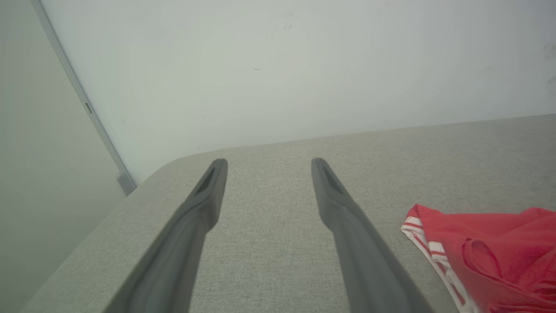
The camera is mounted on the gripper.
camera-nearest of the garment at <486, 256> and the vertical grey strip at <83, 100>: the garment
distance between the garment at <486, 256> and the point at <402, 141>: 28.8cm
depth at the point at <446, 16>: 52.2cm
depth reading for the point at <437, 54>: 56.4cm
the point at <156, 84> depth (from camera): 67.8cm
